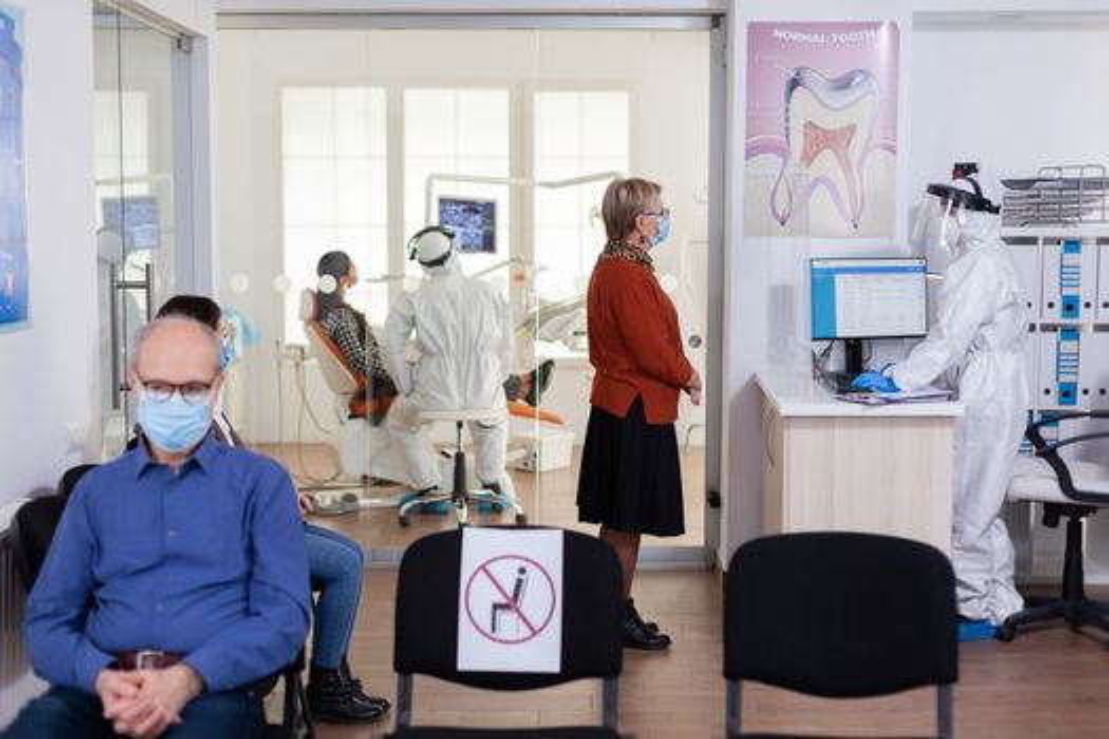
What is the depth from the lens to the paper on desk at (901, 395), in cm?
473.0
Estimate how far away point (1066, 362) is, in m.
5.60
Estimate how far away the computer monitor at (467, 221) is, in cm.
587.1
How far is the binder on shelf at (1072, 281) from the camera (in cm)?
551.6
